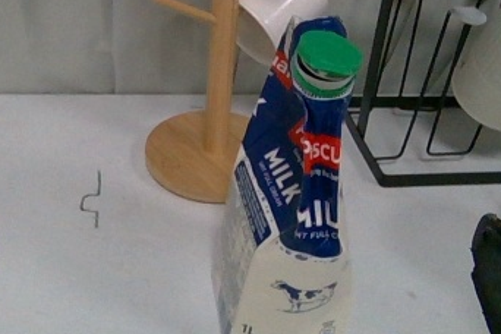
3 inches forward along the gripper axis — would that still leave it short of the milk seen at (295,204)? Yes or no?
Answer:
Yes
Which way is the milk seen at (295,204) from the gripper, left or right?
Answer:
Right
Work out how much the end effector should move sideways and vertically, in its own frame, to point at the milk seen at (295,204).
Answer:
Right by 2.3 inches, down by 5.4 inches
